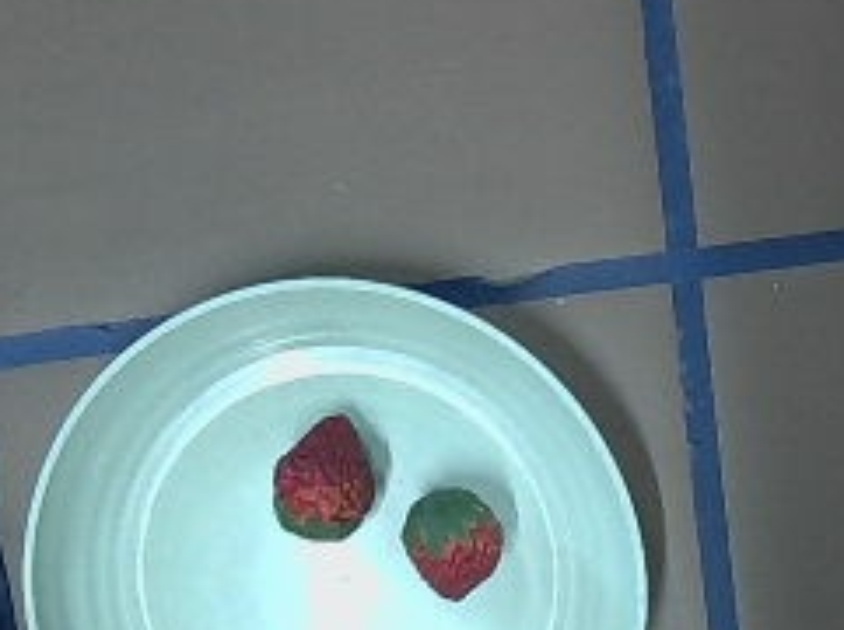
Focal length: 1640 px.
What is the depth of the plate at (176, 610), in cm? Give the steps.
True span: about 19.8 cm
Edge pixels: (26, 586), (646, 586)
Span in the image = 646 - 26 = 620 px
Depth = focal length * true span / span in the image = 1640 * 19.8 / 620 = 52.4 cm
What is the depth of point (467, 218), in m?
0.520
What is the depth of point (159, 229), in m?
0.525
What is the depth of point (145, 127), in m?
0.520
